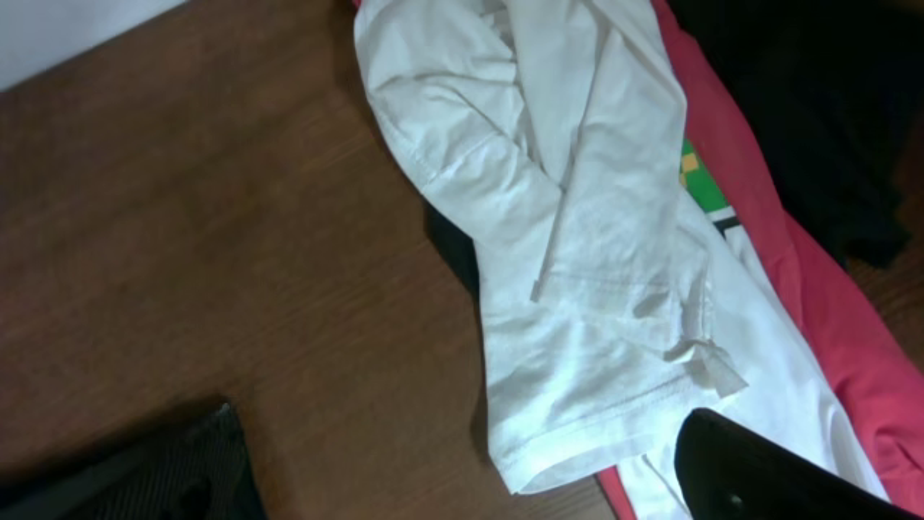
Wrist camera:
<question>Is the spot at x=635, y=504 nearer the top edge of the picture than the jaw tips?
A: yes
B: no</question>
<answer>B: no</answer>
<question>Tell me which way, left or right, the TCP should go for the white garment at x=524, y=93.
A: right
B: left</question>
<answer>A: right</answer>
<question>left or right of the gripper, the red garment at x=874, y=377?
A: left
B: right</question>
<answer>B: right</answer>
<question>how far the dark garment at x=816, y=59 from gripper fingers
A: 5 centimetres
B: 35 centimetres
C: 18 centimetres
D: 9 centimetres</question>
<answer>B: 35 centimetres</answer>
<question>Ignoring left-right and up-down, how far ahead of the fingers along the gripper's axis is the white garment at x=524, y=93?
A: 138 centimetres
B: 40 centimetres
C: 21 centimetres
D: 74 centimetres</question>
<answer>C: 21 centimetres</answer>
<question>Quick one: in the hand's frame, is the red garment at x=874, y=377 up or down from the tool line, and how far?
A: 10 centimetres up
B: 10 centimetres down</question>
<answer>B: 10 centimetres down</answer>
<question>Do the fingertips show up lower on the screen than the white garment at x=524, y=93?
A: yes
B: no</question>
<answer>A: yes</answer>
